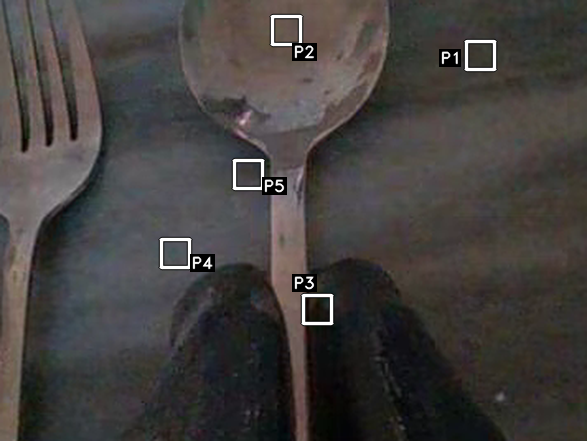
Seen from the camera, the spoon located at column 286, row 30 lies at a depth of 13.0 centimeters.
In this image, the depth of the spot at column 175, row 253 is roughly 10.4 centimeters.
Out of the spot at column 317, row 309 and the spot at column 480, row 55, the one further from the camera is the spot at column 480, row 55.
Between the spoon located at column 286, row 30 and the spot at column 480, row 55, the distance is 3.6 centimeters.
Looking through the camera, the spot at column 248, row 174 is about 11.4 centimeters away.
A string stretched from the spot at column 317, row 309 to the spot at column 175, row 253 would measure 2.5 centimeters.
